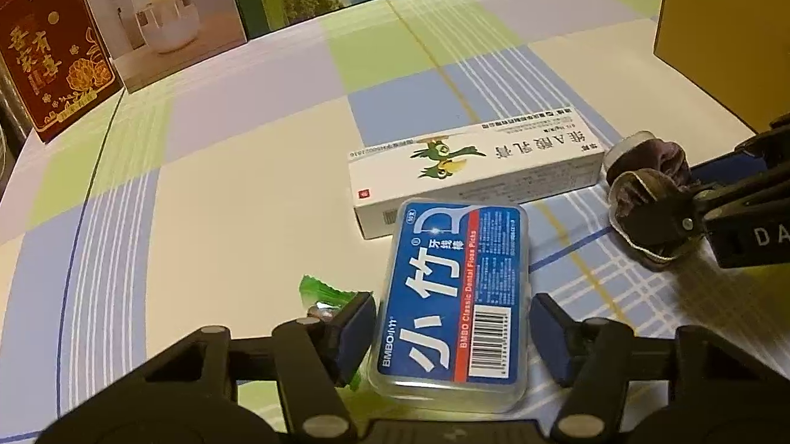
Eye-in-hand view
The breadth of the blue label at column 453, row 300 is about 0.047 m.
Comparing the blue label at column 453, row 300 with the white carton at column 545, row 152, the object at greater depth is the white carton.
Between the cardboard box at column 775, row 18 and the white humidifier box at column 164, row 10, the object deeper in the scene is the white humidifier box.
